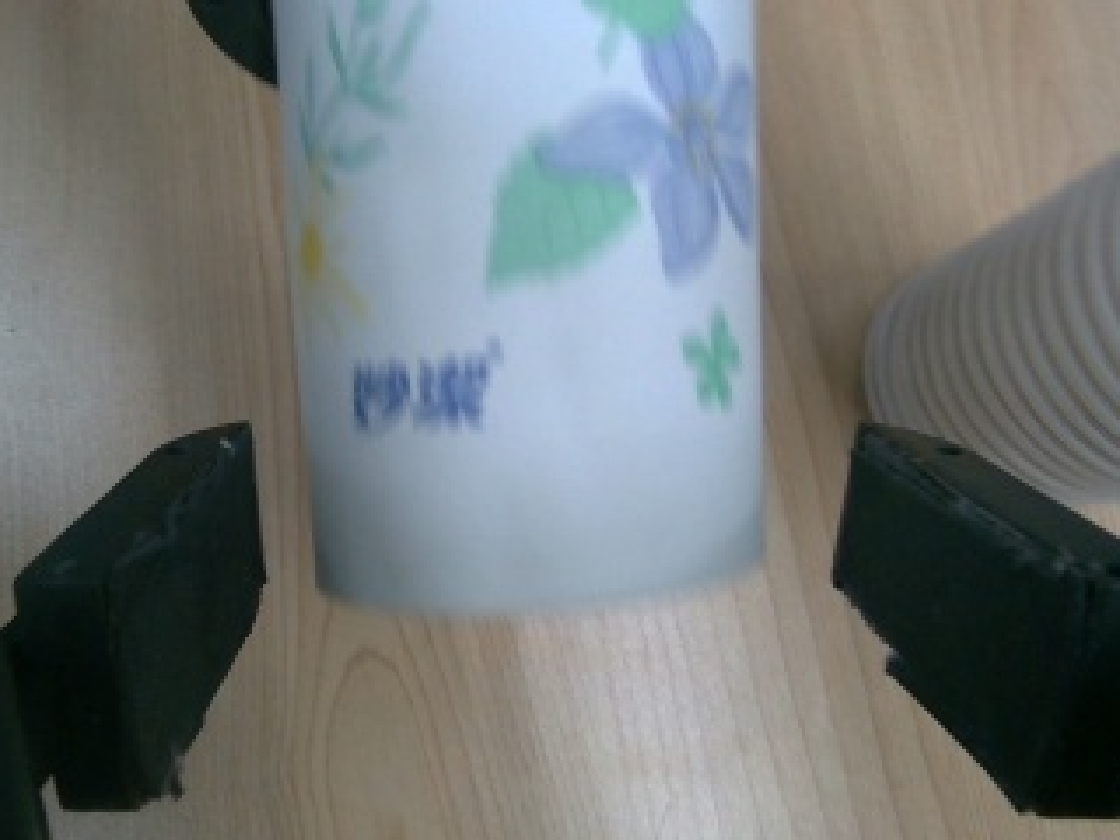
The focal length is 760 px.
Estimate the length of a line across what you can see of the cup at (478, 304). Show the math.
Physical size ≈ 4.8 cm
Edges: (294, 308), (759, 299)
Size in pixels = √((759 − 294)² + (308 − 299)²) = 465 px
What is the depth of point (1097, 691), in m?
0.064
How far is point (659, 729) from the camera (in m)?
0.182
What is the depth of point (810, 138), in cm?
22.6
